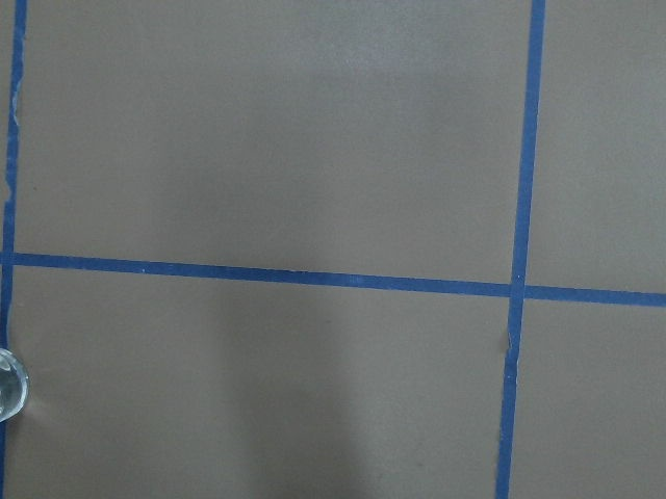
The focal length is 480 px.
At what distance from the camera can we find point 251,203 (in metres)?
0.372

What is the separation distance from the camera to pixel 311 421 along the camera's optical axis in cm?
37.4

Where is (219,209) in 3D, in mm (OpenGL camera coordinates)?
(-90, 30, -374)

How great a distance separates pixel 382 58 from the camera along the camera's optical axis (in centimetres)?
36.3

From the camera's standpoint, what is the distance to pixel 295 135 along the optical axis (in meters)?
0.369

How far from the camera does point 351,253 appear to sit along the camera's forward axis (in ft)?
1.210

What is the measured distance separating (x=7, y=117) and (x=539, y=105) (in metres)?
0.414

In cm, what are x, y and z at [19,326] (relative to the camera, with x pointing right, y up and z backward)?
(-25.4, -6.4, -38.6)

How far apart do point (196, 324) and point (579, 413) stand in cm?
30.0

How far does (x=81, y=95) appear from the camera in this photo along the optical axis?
37.8 cm

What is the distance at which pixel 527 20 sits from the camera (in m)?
0.356

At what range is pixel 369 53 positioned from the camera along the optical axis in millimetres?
363

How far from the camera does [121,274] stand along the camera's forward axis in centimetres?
38.0

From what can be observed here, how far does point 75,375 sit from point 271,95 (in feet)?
0.891

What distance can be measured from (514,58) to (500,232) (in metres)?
0.129

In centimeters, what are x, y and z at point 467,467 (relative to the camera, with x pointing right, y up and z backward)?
(10.2, -16.8, -36.8)

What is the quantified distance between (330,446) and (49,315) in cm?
24.7

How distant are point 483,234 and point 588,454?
7.27 inches
